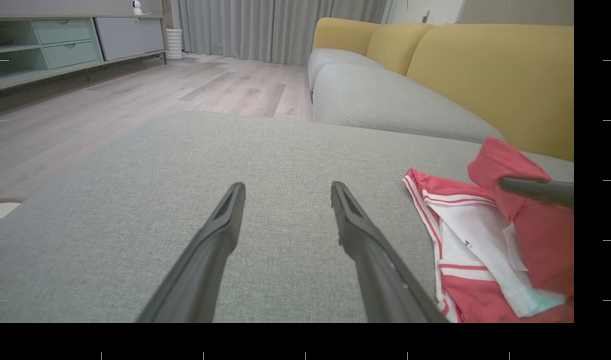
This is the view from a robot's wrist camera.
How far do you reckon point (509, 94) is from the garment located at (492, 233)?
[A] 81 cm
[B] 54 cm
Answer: A
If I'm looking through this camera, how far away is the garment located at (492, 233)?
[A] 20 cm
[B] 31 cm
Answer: A
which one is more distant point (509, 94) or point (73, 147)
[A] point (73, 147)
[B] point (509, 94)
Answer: A
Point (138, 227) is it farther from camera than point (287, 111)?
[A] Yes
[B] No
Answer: B
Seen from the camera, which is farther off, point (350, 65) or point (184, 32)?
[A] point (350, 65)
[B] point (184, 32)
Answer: B
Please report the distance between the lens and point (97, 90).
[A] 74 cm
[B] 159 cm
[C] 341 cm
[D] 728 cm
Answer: B
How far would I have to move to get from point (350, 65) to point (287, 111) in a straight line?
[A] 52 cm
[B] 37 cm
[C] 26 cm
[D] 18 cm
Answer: A
